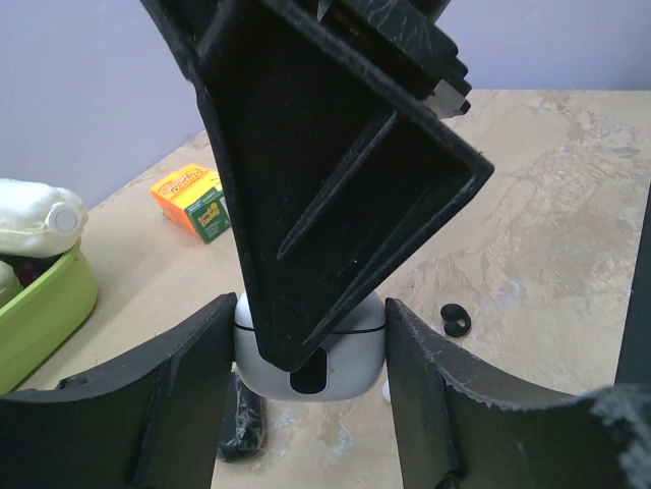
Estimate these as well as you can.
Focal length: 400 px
1. whats closer to the camera the spot at [446, 361] or the spot at [156, 62]
spot at [446, 361]
2. Which of the spot at [153, 236] and the spot at [361, 283] is the camera farther from?
spot at [153, 236]
3. What is the Euclidean distance between the spot at [153, 236] and the spot at [361, 283]? Answer in meters. A rough figure will do. Just the number.
0.49
